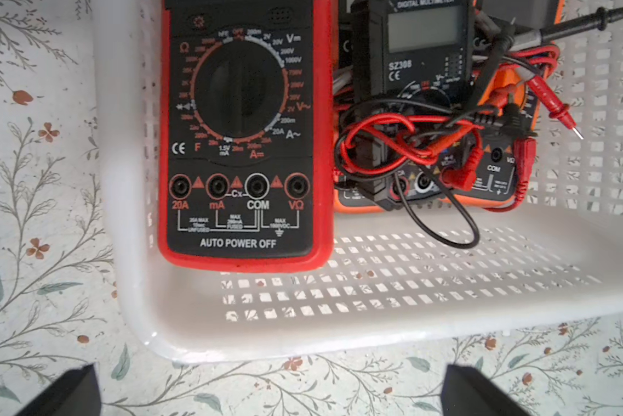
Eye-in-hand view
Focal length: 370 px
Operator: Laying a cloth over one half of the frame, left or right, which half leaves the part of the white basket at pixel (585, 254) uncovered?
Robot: left
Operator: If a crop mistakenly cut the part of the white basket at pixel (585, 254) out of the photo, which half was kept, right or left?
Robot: left
